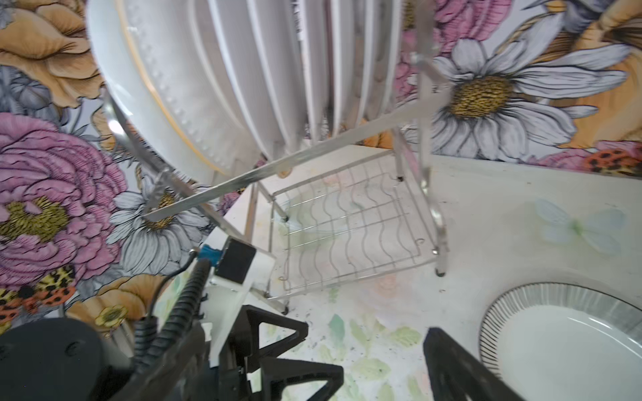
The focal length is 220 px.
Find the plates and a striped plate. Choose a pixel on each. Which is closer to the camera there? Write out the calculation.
Plates: pixel (243, 87), depth: about 17.6 cm
Striped plate: pixel (562, 343), depth: about 30.3 cm
Comparison: 17.6 < 30.3
Closer: plates
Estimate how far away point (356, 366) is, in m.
0.371
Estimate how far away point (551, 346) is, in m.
0.306
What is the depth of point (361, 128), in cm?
18.6
